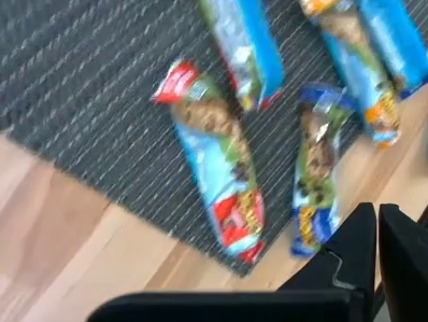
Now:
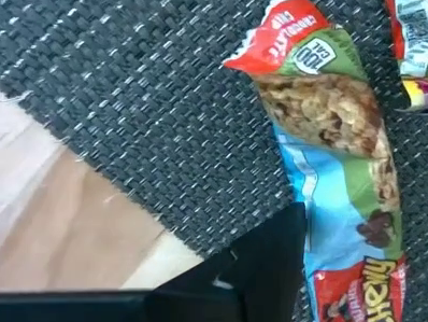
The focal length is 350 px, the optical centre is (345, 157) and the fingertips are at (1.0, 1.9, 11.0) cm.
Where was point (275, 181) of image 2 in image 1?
[178, 161]
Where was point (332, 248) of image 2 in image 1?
[218, 188]
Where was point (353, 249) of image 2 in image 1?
[230, 186]
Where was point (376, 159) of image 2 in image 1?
[234, 135]
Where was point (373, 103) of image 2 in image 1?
[228, 109]
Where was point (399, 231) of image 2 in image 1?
[253, 173]
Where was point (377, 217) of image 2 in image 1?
[240, 165]
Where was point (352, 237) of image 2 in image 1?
[227, 179]
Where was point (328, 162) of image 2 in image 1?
[209, 141]
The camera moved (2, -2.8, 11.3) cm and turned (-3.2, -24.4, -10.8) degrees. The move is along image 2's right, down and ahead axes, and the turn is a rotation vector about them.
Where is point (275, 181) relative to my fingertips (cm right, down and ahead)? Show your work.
Match in image 1: (178, 161)
Lens distortion: small
Without the rotation = (178, 161) rotated by (3.2, 24.4, 10.8) degrees = (341, 127)
Shift in x = 341 - 275 = 66 px
Pixels from centre = 341 - 345 = -4 px
Depth = (focal length · move right - pixels from centre · move ahead) / shift = (350 · 2 - (-4) · 11.3) / 66 = (700 - (-45.2)) / 66 = 745.2 / 66 = 11.3 cm
Right of the camera = (x - centre x) · depth / focal length = (275 - 345) · 11.3 / 350 = -2.3 cm
Down from the camera = (y - centre y) · depth / focal length = (181 - 157) · 11.3 / 350 = 0.8 cm
From the fingertips = (right, down, depth) - fingertips = (-2.3, 0.8, 11.3) - (1.0, 1.9, 11.0) = (-3.3, -1.1, 0.3) cm
Between the fingers? maybe
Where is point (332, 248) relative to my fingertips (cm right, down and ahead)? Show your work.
Match in image 1: (218, 188)
Lens distortion: small
Without the rotation = (218, 188) rotated by (3.2, 24.4, 10.8) degrees = (370, 158)
Shift in y = 158 - 248 = -90 px
Pixels from centre = 158 - 157 = 1 px
Depth = (focal length · move down - pixels from centre · move ahead) / shift = (350 · (-2.8) - 1 · 11.3) / (-90) = (-980 - 11.3) / (-90) = -991.3 / (-90) = 11.0 cm
Right of the camera = (x - centre x) · depth / focal length = (332 - 345) · 11.0 / 350 = -0.4 cm
Down from the camera = (y - centre y) · depth / focal length = (248 - 157) · 11.0 / 350 = 2.9 cm
From the fingertips = (right, down, depth) - fingertips = (-0.4, 2.9, 11.0) - (1.0, 1.9, 11.0) = (-1.4, 1.0, 0.0) cm
Between the fingers? yes
